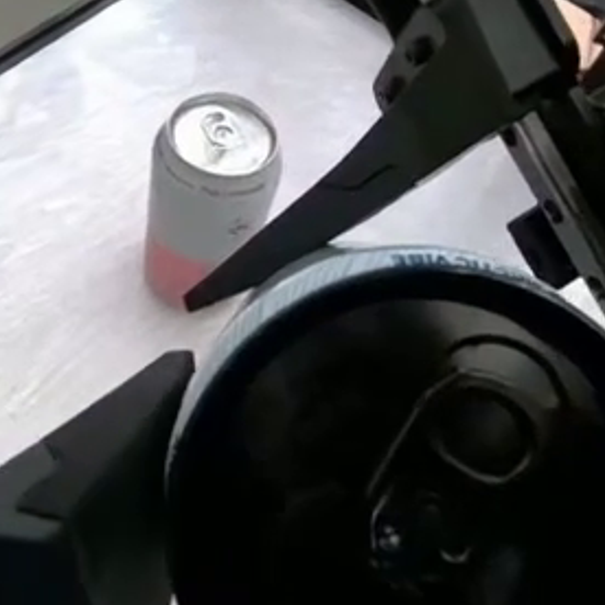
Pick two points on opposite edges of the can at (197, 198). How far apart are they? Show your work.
True size ≈ 6.1 cm
Opposite edges: (149, 194), (271, 204)
Size in the image = sqrt((271 - 149)^2 + (204 - 194)^2) = 122 px
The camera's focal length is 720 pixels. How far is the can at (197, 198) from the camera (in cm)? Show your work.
Distance = focal length * true size / size in the image = 720 * 6.1 / 122 = 36.0 cm
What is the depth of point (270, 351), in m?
0.080
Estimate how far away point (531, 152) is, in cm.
16.1
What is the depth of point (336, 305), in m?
0.080
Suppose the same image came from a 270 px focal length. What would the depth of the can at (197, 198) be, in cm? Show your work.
Distance = focal length * true size / size in the image = 270 * 6.1 / 122 = 13.5 cm
